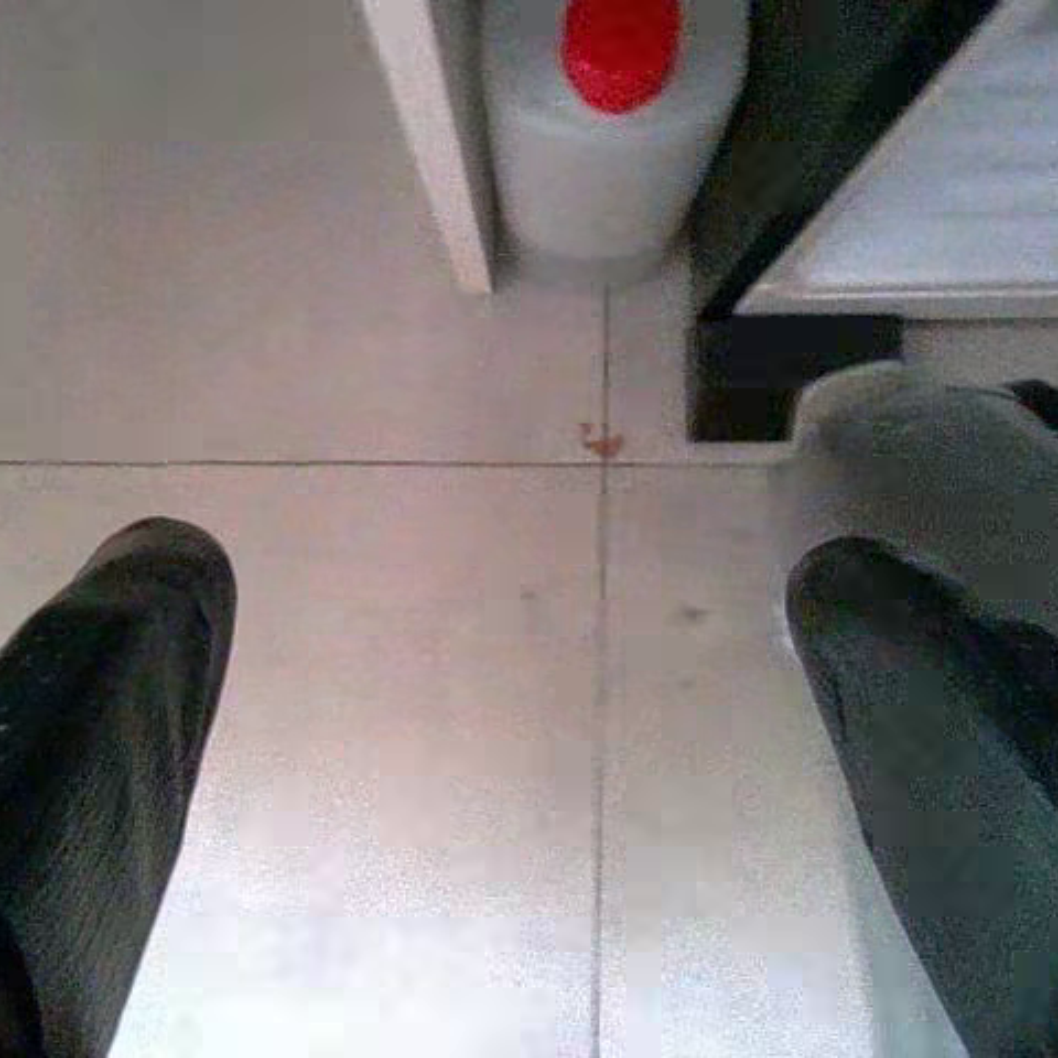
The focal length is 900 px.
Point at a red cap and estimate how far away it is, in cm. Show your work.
Location: (618, 47)
Endpoints: (560, 58), (677, 58)
Size in the image = 677 - 560 = 117 px
True size ≈ 4.2 cm
Distance from the camera = focal length · true size / size in the image = 900 · 4.2 / 117 = 32.3 cm
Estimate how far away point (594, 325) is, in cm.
54.5
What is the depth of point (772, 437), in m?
0.50
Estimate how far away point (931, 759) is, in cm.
7.4
